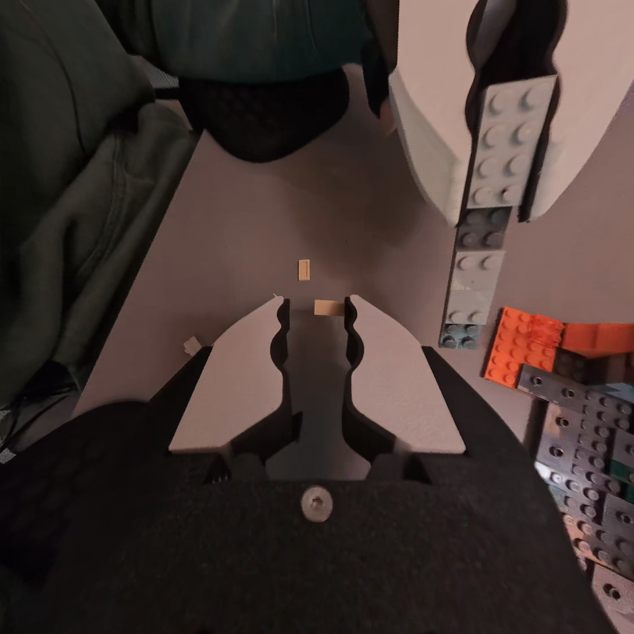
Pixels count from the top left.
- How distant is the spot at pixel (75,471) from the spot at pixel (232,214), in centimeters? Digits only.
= 19.9
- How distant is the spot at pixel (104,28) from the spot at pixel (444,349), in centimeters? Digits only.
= 31.6
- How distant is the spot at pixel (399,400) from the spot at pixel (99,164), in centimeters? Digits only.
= 25.0
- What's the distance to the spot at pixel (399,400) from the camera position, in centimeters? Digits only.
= 7.4
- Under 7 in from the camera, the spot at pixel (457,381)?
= yes
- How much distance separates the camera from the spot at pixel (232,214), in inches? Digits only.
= 8.6
